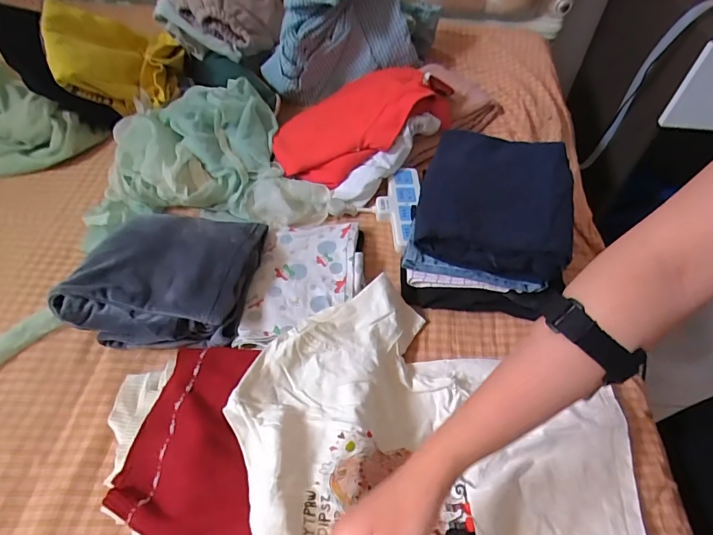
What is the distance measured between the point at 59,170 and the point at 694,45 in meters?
1.26

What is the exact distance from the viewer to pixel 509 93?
978mm

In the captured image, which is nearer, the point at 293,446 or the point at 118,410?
the point at 293,446

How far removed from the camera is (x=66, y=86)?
76.0 cm

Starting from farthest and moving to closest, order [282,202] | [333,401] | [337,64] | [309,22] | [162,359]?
[337,64], [309,22], [282,202], [162,359], [333,401]

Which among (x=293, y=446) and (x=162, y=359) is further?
(x=162, y=359)

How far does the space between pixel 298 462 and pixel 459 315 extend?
0.33 meters

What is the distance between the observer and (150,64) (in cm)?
85.2

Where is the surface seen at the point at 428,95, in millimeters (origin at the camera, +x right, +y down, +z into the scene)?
(134, -318, 774)

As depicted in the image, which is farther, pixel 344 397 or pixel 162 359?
pixel 162 359

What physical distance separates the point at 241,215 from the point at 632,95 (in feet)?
3.09

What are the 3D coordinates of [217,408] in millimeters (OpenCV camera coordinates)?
(-158, 162, 501)

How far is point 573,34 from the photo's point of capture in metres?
1.25

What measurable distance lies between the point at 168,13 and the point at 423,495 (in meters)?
0.94

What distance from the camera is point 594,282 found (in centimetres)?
29.3

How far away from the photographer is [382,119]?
766 millimetres

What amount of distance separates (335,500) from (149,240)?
16.47 inches

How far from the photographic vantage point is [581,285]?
0.978 ft

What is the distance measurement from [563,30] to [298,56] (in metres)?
0.84

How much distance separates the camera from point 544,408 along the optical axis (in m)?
0.30

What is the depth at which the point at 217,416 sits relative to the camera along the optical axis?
49.4 centimetres

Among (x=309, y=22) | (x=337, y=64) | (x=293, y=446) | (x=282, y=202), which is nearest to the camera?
(x=293, y=446)

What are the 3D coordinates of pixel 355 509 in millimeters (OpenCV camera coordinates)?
(0, 181, 317)
